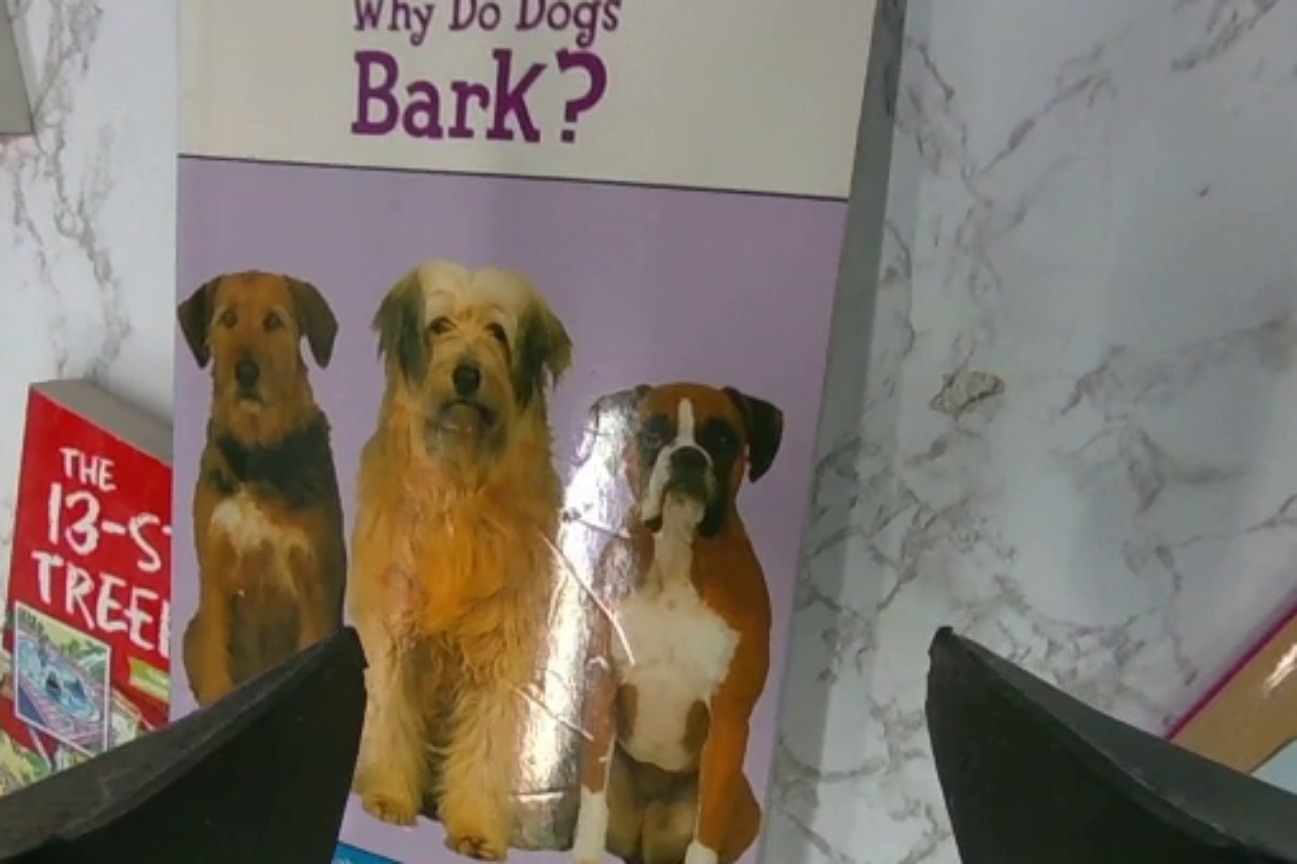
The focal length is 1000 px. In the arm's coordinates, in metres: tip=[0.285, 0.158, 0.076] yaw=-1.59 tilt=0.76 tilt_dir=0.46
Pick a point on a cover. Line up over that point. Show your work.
Cover: pixel (515, 179)
Going straight down, the gripper lands at: (741, 581)
Gap right in the image ~ -0.047 m
Gap up in the image ~ 0.076 m
Image right, in the arm's axes = (cos(yaw), sin(yaw)) = (cos(-1.59), sin(-1.59)) = (-0.019, -1.000)
Image up, in the arm's axes = (-sin(yaw), cos(yaw)) = (1.000, -0.019)
Move = gap right * image right + gap up * image up = -0.047 * (-0.019, -1.000) + 0.076 * (1.000, -0.019) = (0.077, 0.046) m
New position = tip + move = (0.285, 0.158) + (0.077, 0.046) = (0.362, 0.204) m
Distance to move = sqrt(0.077**2 + 0.046**2) = 0.090 m
Already lined up (within 0.02 m)? 0.090 >= 0.02, so no
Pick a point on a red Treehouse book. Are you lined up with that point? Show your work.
Red Treehouse book: pixel (85, 630)
Going straight down, the gripper lands at: (741, 581)
Gap right in the image ~ -0.187 m
Gap up in the image ~ -0.034 m
Image right, in the arm's axes = (cos(yaw), sin(yaw)) = (cos(-1.59), sin(-1.59)) = (-0.019, -1.000)
Image up, in the arm's axes = (-sin(yaw), cos(yaw)) = (1.000, -0.019)
Move = gap right * image right + gap up * image up = -0.187 * (-0.019, -1.000) + (-0.034) * (1.000, -0.019) = (-0.030, 0.188) m
New position = tip + move = (0.285, 0.158) + (-0.030, 0.188) = (0.255, 0.346) m
Distance to move = sqrt((-0.030)**2 + 0.188**2) = 0.190 m
Lined up (within 0.02 m)? 0.190 >= 0.02, so no
